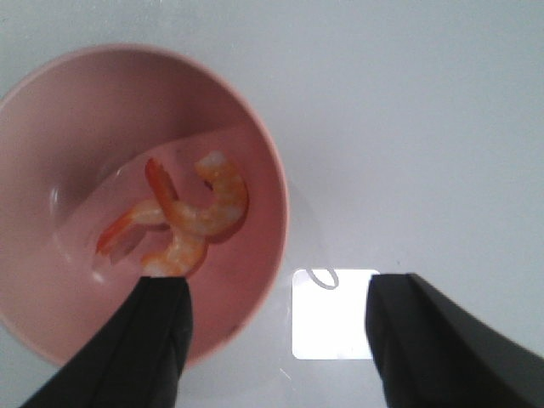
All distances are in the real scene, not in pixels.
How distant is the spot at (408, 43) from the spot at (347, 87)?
1.7 inches
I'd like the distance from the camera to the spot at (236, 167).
8.4 inches
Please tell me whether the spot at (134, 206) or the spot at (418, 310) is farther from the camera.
the spot at (134, 206)
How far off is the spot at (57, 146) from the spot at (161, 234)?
2.6 inches
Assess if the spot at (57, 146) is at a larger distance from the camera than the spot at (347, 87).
no
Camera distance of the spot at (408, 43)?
9.3 inches
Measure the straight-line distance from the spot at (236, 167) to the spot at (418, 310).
5.2 inches
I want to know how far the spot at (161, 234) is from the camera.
8.8 inches
